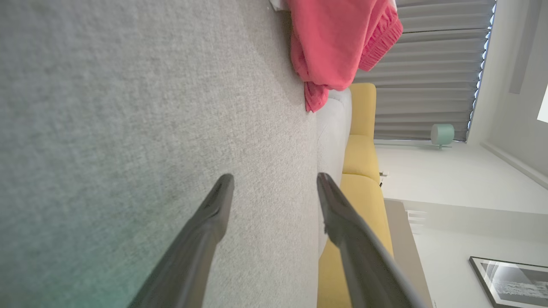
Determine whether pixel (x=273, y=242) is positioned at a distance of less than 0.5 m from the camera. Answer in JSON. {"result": true}
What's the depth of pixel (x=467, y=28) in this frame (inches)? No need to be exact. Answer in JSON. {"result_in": 104}
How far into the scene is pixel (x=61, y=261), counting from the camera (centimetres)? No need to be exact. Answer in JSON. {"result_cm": 6}
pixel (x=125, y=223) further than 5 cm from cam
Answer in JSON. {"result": true}
